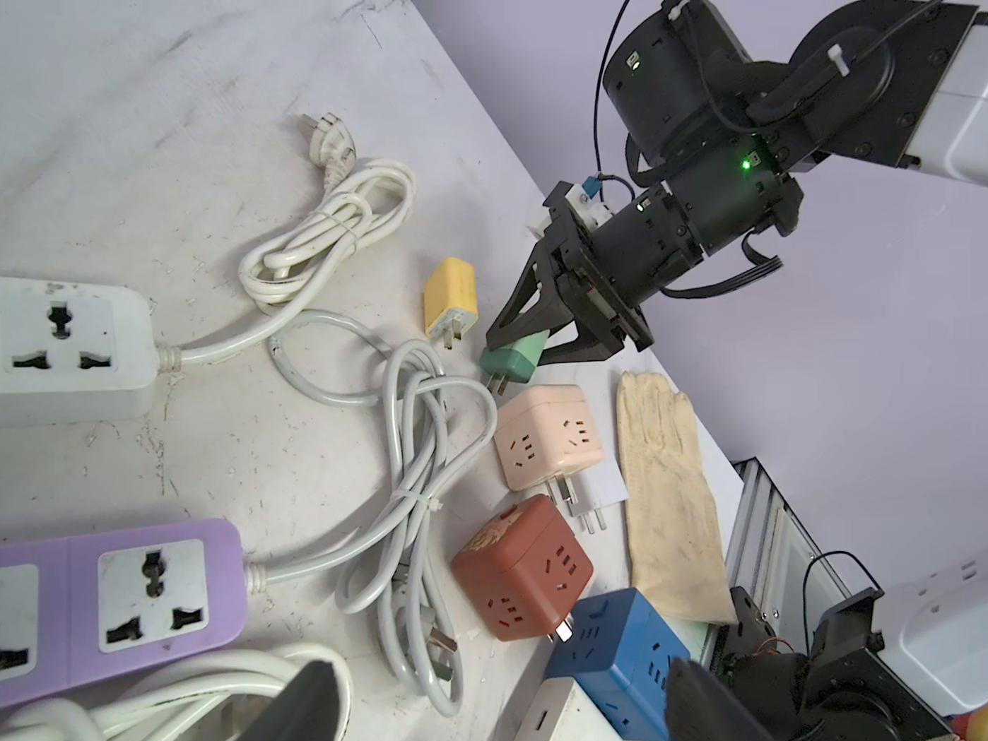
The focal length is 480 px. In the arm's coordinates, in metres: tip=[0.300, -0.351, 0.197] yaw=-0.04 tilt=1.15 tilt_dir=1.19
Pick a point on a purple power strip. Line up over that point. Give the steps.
Purple power strip: pixel (18, 655)
Going straight down, the gripper lands at: (280, 719)
Error right in the picture ≈ -0.093 m
Error up in the picture ≈ 0.013 m
Picture right, in the arm's axes = (cos(yaw), sin(yaw)) = (cos(-0.04), sin(-0.04)) = (0.999, -0.040)
Picture up, in the arm's axes = (-sin(yaw), cos(yaw)) = (0.040, 0.999)
Move = error right * picture right + error up * picture up = -0.093 * (0.999, -0.040) + 0.013 * (0.040, 0.999) = (-0.092, 0.017) m
New position = tip + move = (0.300, -0.351) + (-0.092, 0.017) = (0.208, -0.334) m
Length of the move = sqrt((-0.092)^2 + 0.017^2) = 0.094 m
Lined up before the move (within 0.02 m)? 0.094 >= 0.02, so no
